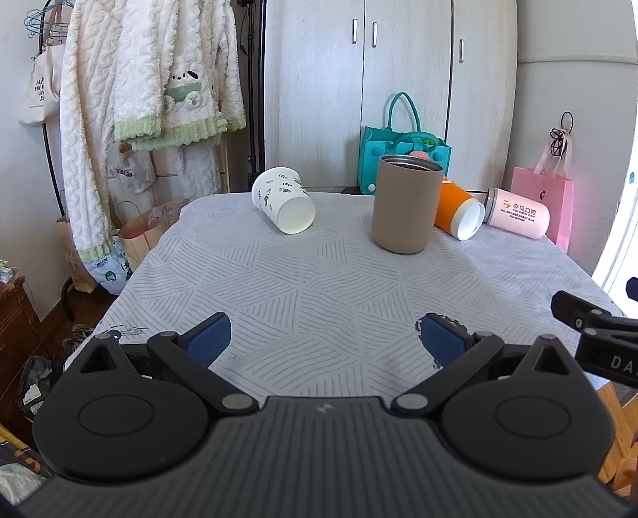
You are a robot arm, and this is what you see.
(1) If the tan cup at (408, 182) were stacked directly on top of the pink bottle at (508, 211), which way would the tan cup at (408, 182) have to shift sideways in the image: right or left? Return JSON.
Solution: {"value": "right"}
(2) If this photo were rotated 180 degrees, would the pink bottle at (508, 211) end up right of centre? Return JSON.
Solution: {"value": "no"}
(3) If the tan cup at (408, 182) is towed to the right on screen, is it being pulled toward the leaf-print paper cup at (280, 195)? Return JSON.
Solution: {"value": "no"}
(4) If you read the photo like a line of Hebrew text, does the pink bag at (541, 186) come after or before the middle? Return JSON.
Solution: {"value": "before"}
